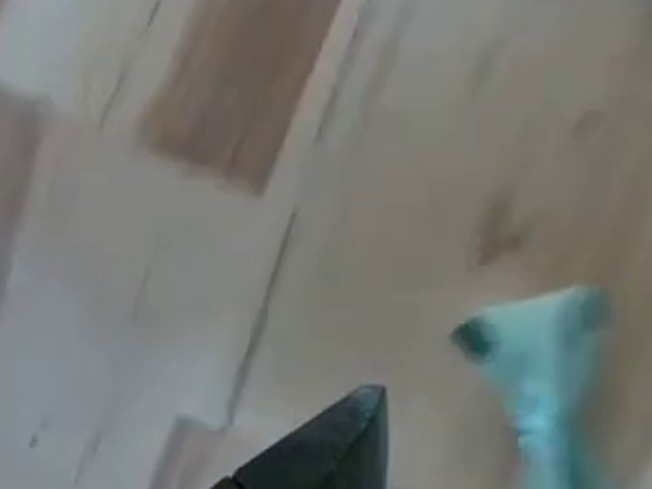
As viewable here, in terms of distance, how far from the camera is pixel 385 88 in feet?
0.387

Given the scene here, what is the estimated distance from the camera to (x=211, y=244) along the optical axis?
124mm

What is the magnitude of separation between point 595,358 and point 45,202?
94mm

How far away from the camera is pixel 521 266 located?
12.0cm

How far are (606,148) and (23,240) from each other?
0.096 m

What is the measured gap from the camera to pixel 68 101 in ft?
0.402

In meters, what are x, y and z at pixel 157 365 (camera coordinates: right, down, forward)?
(-0.028, 0.020, 0.128)

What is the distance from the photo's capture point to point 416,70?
0.117m

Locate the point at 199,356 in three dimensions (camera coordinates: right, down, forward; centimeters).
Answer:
(-2.1, 1.9, 12.7)

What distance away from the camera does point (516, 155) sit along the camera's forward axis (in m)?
0.118

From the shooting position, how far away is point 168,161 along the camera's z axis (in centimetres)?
12.3

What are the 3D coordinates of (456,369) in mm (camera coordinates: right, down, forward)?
(23, 22, 124)

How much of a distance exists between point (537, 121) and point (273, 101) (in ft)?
0.139

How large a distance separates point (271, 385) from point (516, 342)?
0.141 feet

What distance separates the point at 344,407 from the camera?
0.101 m

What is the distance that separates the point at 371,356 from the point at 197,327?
2.9 centimetres

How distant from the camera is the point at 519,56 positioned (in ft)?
0.379
